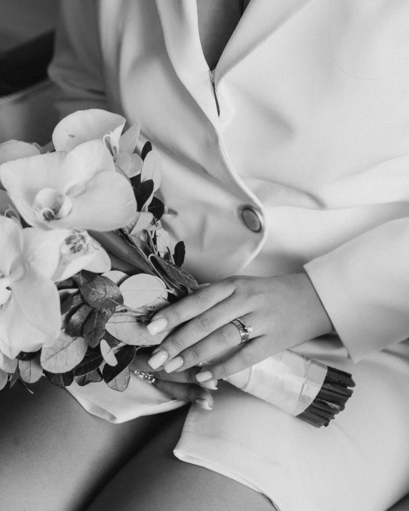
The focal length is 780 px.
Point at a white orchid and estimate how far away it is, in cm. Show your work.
Pixel: (102, 132)
Endpoints: (60, 121), (141, 160)
Span in pixels = √((141 − 60)² + (160 − 121)²) = 90 px
True span ≈ 7.2 cm
Depth = focal length × true span ÷ span in pixels = 780 × 7.2 ÷ 90 = 62.4 cm
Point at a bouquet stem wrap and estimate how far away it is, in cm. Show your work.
Pixel: (294, 385)
Endpoints: (227, 376), (347, 398)
Span in pixels = √((347 − 227)² + (398 − 376)²) = 122 px
True span ≈ 11.6 cm
Depth = focal length × true span ÷ span in pixels = 780 × 11.6 ÷ 122 = 74.2 cm
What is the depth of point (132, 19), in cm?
72.3
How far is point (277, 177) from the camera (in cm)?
71.8
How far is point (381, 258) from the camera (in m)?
0.75
